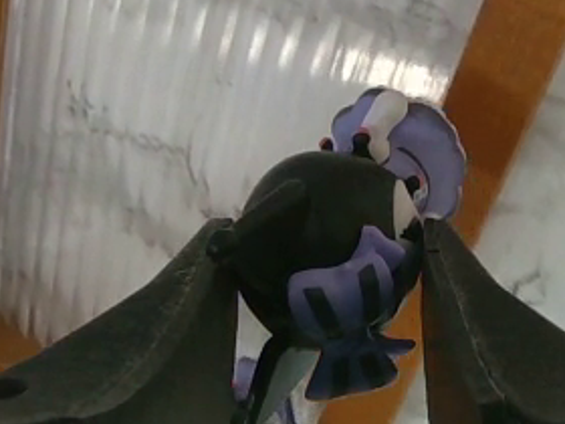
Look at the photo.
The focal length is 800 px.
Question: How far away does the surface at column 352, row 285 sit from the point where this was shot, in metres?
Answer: 0.132 metres

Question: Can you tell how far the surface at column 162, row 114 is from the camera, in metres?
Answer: 0.261 metres

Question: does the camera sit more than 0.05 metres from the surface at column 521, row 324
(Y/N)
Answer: Y

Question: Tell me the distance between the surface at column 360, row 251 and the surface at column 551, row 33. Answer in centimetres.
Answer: 6.7 centimetres

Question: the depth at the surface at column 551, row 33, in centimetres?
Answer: 16.1 centimetres

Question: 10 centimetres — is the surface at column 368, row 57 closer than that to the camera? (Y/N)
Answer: N

